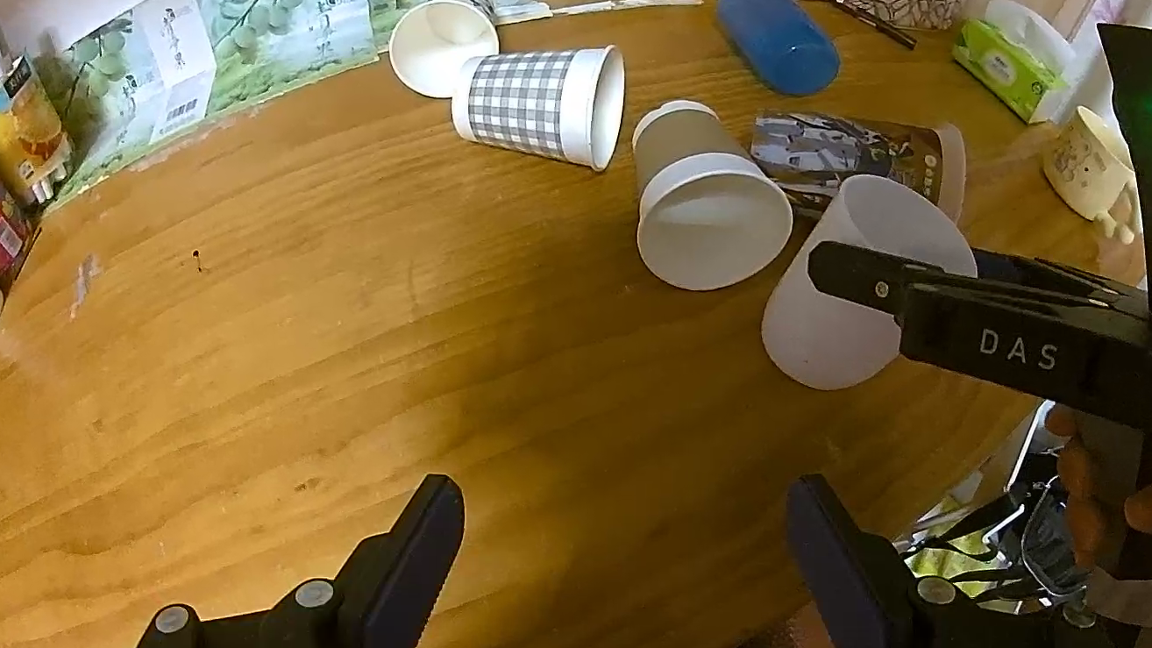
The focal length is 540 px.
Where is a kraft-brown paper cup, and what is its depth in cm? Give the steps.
Pixel: (706, 204)
Opposite edges: (638, 249), (746, 156)
Size in pixels = √((746 - 638)² + (249 - 156)²) = 143 px
True size ≈ 6.2 cm
Distance = focal length × true size / size in pixels = 540 × 6.2 / 143 = 23.4 cm
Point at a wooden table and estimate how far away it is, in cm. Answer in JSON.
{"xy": [266, 371], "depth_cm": 21.3}
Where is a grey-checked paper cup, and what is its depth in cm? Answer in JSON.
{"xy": [539, 106], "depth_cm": 24.9}
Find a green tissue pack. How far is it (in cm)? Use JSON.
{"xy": [1013, 64], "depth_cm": 41.1}
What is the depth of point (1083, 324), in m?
0.090
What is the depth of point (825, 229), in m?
0.181
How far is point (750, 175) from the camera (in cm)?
20.9
